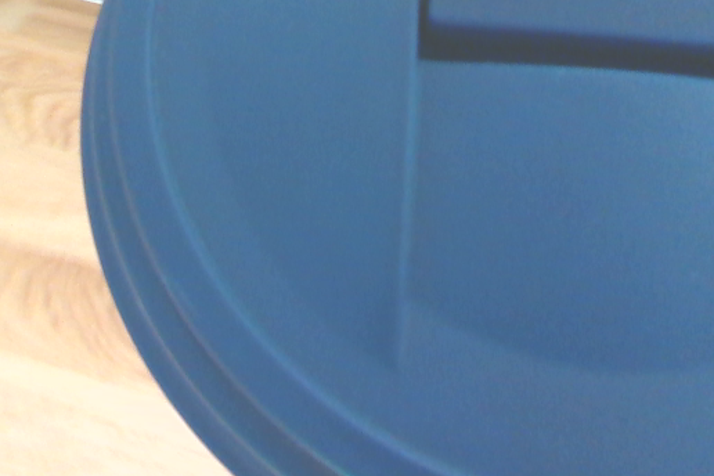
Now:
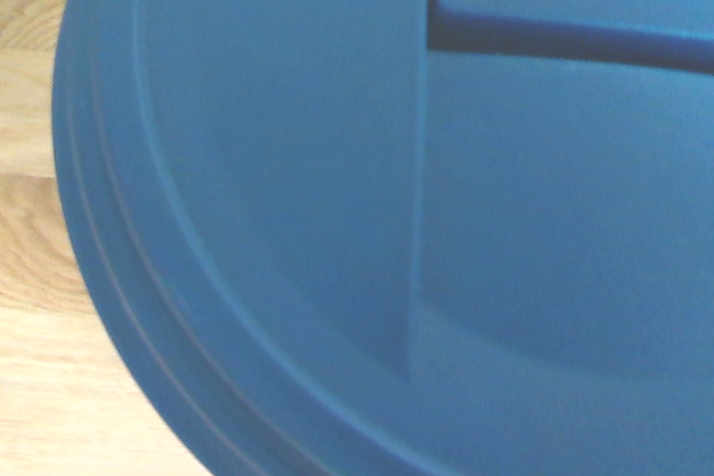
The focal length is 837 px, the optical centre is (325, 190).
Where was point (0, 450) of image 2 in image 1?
out of view
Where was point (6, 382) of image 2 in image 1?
[67, 434]
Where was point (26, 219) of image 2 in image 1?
[108, 307]
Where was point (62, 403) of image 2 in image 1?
[106, 460]
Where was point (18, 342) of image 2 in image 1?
[83, 404]
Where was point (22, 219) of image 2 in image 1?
[106, 306]
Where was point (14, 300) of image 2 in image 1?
[86, 369]
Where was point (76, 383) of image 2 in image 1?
[120, 447]
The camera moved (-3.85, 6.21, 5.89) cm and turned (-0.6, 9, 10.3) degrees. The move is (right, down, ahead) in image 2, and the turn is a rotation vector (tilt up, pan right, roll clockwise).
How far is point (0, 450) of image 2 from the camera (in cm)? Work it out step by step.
In image 1: out of view, so can't triangulate
Estimated depth ≈ 29.5 cm
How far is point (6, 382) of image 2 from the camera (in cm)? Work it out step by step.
In image 1: (67, 434)
Lens distortion: small
Without the rotation = (67, 434) rotated by (0.6, -9, -10.3) degrees = (-32, 495)
Shift in y = 495 - 382 = 113 px
Pixels from centre = 495 - 190 = 305 px
Depth = (focal length × move down - pixels from centre × move ahead) / shift = (837 × 6.21 - 305 × 5.89) / 113 = (5197.77 - 1796.45) / 113 = 3401.32 / 113 = 30.1 cm
